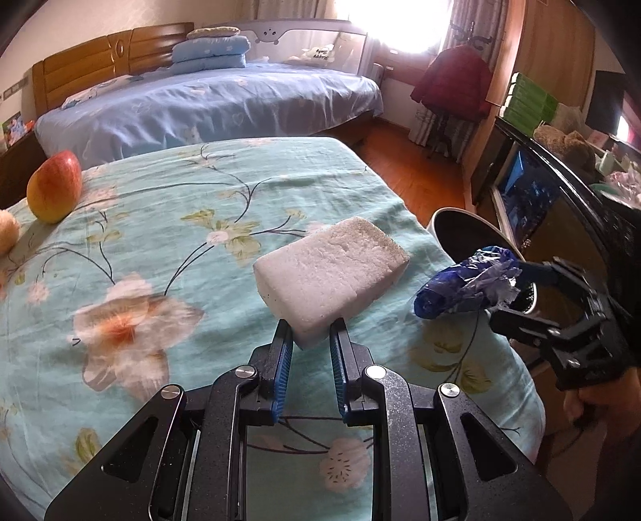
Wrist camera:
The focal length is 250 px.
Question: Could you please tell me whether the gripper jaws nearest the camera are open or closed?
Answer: They are open.

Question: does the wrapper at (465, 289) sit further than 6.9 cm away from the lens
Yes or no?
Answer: yes

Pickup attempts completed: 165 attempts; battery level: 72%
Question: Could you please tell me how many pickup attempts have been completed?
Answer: 165 attempts.

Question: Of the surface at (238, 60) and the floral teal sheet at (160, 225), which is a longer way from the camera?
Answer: the surface at (238, 60)

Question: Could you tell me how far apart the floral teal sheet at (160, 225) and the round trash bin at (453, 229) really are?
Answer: 39.6 cm

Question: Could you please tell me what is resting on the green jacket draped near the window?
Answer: The jacket is dark red, not green, and nothing is clearly resting on it.

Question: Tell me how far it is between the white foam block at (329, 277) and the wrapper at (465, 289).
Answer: 9.8 cm

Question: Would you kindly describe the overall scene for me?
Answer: This is a bedroom with a bed by the far wall and a bright window behind it. In the foreground, a flower-patterned cloth covers a surface holding a piece of fruit and a pale block, with black gripper jaws reaching in. On the right, another gripper holds something crinkled near a bin.

